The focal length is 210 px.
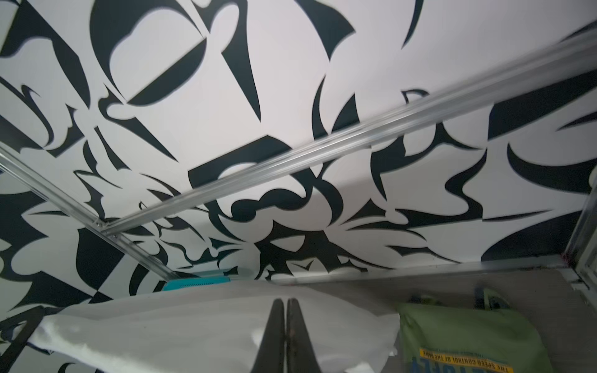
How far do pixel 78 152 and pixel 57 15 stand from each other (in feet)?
0.942

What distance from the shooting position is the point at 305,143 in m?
0.397

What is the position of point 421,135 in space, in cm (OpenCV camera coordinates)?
(21.8, -8.1, 34.9)

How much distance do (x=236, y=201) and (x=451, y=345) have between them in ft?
1.755

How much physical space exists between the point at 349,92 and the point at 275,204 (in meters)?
0.300

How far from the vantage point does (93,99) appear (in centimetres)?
40.1

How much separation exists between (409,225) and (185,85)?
1.754ft

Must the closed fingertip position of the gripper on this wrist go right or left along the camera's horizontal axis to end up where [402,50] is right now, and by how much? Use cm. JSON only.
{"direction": "right", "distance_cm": 14.7}

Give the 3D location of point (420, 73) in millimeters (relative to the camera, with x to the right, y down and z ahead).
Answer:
(179, -147, 290)

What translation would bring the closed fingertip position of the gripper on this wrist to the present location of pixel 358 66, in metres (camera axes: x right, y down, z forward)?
(0.096, -0.213, 0.205)

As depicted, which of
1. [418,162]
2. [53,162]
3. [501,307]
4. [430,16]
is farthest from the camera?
[53,162]

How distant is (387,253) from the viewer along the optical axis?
0.564 m

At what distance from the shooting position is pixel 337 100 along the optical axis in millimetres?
337

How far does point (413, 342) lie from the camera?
0.436 metres

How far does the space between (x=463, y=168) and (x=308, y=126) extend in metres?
0.282

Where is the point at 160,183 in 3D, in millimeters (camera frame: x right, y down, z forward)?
(-330, -9, 528)

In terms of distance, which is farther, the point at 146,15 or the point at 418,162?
the point at 418,162

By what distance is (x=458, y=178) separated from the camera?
383mm

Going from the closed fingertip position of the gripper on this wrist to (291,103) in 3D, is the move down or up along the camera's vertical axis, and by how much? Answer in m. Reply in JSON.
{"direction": "up", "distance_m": 0.182}

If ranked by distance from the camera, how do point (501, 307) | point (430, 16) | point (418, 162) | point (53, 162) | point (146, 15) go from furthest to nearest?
point (53, 162), point (501, 307), point (418, 162), point (146, 15), point (430, 16)

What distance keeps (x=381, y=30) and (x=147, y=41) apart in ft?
1.134

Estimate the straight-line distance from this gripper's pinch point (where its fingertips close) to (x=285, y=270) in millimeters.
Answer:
671

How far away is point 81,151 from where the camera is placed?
0.495 metres

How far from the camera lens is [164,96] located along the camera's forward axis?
1.245 ft

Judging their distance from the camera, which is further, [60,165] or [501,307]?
[60,165]

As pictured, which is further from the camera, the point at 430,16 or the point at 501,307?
the point at 501,307

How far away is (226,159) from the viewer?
0.457m
